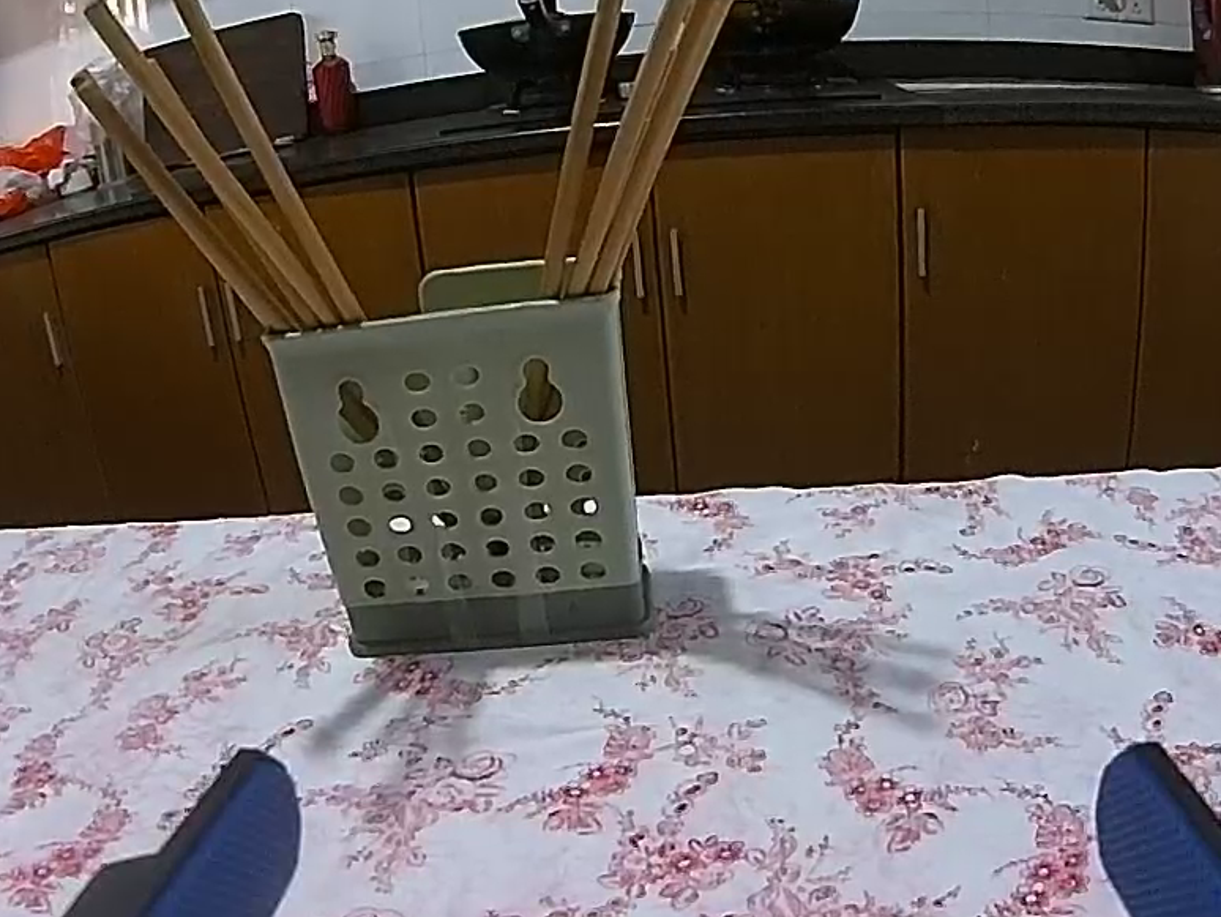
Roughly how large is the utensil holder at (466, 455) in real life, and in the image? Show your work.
True size ≈ 15.4 cm
Edges: (436, 271), (476, 648)
Size in the image = √((476 - 436)² + (648 - 271)²) = 379 px
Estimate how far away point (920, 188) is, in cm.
140.0
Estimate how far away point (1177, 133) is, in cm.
133.7
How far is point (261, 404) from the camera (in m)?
1.565
